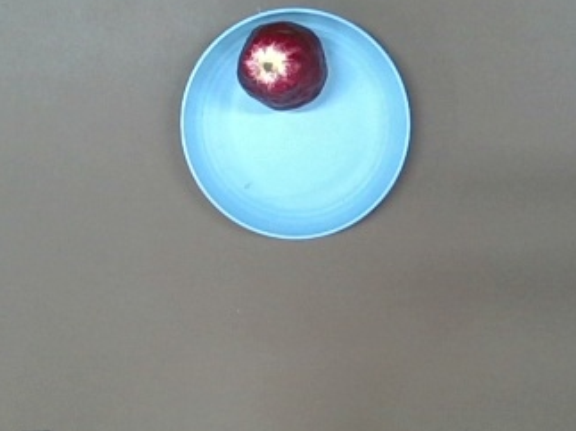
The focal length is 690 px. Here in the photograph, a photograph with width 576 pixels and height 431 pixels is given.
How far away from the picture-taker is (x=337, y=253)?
64.2cm

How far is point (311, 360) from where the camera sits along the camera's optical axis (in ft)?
2.180

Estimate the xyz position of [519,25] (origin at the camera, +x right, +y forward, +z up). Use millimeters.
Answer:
(201, 593, 164)

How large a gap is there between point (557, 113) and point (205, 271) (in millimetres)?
350

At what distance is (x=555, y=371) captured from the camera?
65.0cm

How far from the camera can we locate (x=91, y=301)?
2.193 ft

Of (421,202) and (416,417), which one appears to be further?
(416,417)

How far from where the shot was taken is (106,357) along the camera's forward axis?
679 mm

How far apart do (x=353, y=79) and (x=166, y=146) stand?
18.0 centimetres

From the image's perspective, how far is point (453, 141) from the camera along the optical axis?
616mm

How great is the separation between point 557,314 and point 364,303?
0.180 m

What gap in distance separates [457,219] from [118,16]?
0.354 m

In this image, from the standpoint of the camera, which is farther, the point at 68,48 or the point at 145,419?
the point at 145,419

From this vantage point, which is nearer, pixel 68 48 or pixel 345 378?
pixel 68 48

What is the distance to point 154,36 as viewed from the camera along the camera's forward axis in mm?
616

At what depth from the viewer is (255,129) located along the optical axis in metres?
0.619

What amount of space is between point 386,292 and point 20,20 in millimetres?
415

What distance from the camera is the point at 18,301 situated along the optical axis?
674mm

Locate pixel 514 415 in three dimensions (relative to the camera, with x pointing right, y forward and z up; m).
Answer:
(0.219, 0.661, -0.194)

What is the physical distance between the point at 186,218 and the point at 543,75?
1.130 feet

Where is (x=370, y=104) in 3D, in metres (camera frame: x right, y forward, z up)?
(0.072, 0.606, 0.098)
